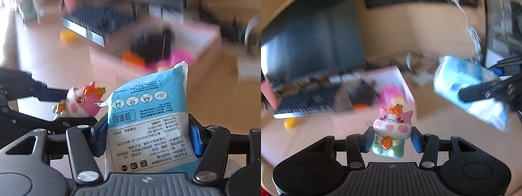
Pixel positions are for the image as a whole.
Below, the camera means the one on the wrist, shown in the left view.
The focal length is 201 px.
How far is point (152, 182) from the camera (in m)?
0.056
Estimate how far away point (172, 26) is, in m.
0.462
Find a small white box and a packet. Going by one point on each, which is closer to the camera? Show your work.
Small white box: pixel (255, 69), depth ≈ 35.4 cm
Packet: pixel (147, 117), depth ≈ 11.9 cm
Compare the depths: 11.9 < 35.4
Closer to the camera: packet
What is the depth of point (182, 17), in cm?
57.9
